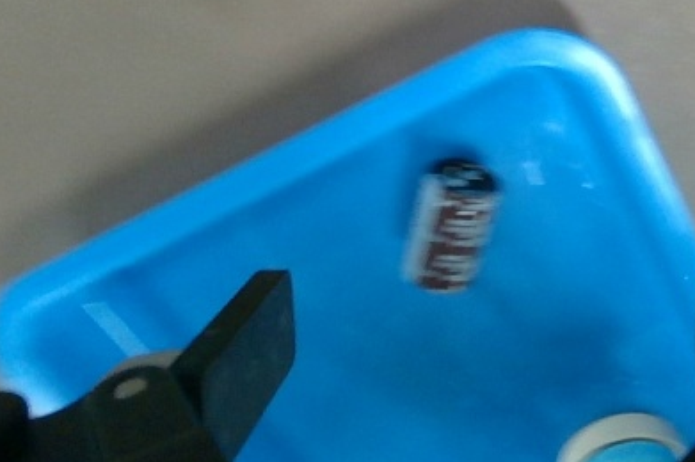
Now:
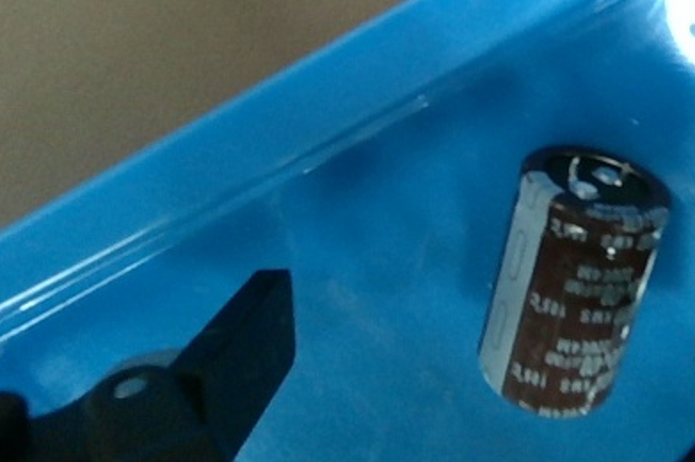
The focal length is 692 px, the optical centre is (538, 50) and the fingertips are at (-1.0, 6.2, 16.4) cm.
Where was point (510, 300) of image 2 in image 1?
[418, 237]
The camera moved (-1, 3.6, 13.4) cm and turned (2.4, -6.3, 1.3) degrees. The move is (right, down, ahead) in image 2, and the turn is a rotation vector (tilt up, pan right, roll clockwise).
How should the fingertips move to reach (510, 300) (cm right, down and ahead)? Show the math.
In image 1: (418, 237)
Lens distortion: small
Without the rotation = (418, 237) rotated by (-2.4, 6.3, -1.3) degrees = (499, 268)
Parallax in y = 268 - 300 = -32 px
Pixels from centre = 268 - 50 = 218 px
Depth = (focal length * move down - pixels from centre * move ahead) / parallax = (692 * 3.6 - 218 * 13.4) / (-32) = (2491.2 - 2921.2) / (-32) = -430 / (-32) = 13.4 cm
Right of the camera = (x - centre x) * depth / focal length = (510 - 538) * 13.4 / 692 = -0.5 cm
Down from the camera = (y - centre y) * depth / focal length = (300 - 50) * 13.4 / 692 = 4.8 cm
Offset = (right, down, depth) - fingertips = (-0.5, 4.8, 13.4) - (-1.0, 6.2, 16.4) = (0.5, -1.4, -3.0) cm
Is that point where the fingertips would close? maybe
